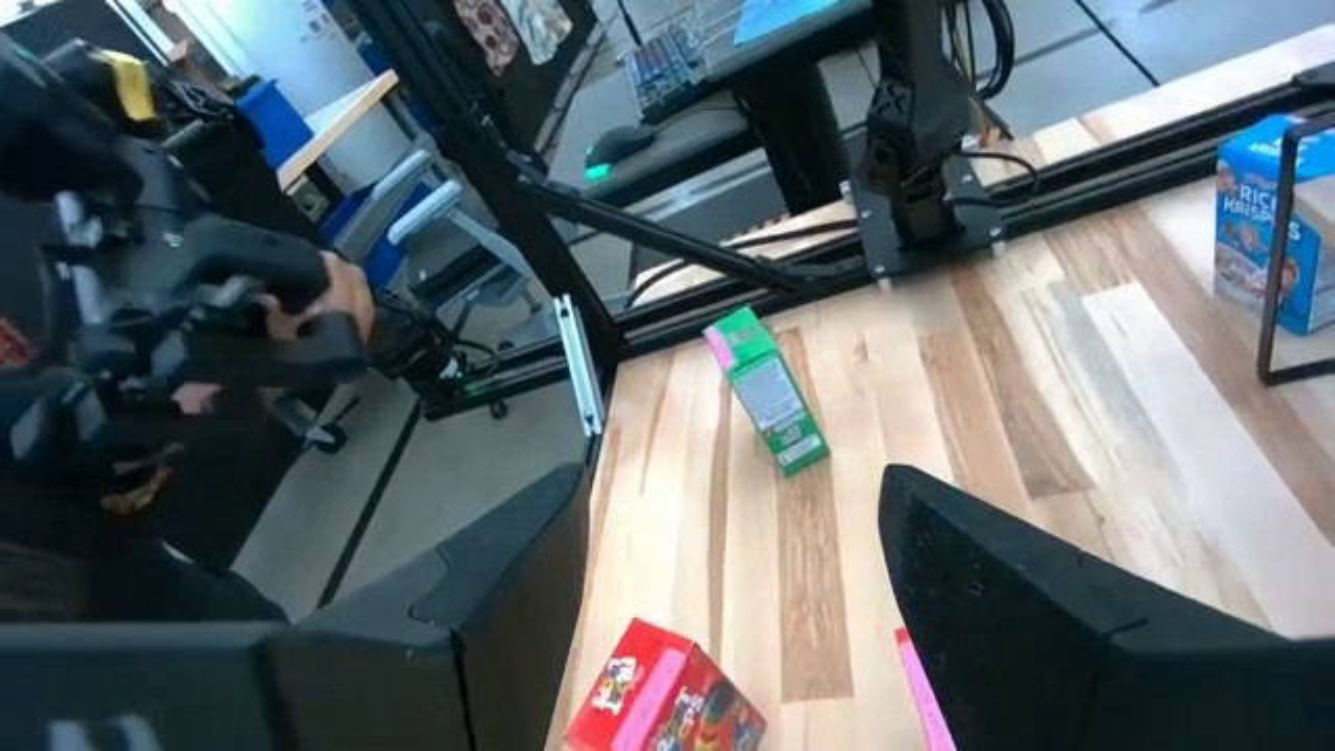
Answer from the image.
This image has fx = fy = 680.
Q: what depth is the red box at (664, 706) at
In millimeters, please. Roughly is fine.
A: 339 millimetres
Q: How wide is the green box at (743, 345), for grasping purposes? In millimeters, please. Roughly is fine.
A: 41 millimetres
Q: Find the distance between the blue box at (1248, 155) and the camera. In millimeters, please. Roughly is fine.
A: 420 millimetres
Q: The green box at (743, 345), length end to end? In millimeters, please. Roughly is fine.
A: 136 millimetres
